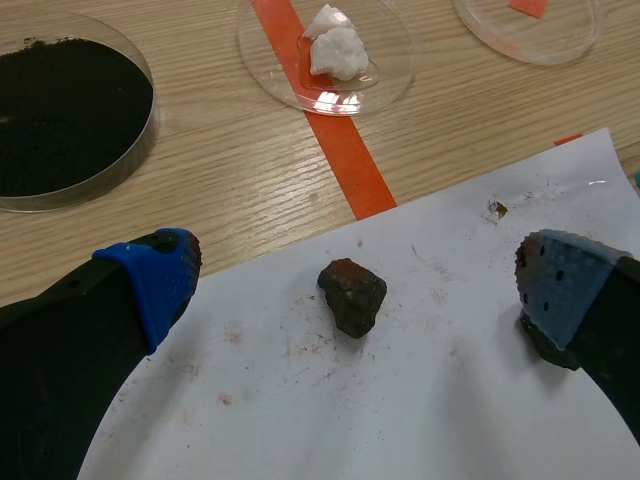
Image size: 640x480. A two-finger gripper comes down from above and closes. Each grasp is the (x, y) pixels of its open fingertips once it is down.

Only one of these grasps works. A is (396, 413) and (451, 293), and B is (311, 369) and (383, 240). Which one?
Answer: B

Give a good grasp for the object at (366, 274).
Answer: [[298, 256], [397, 342]]

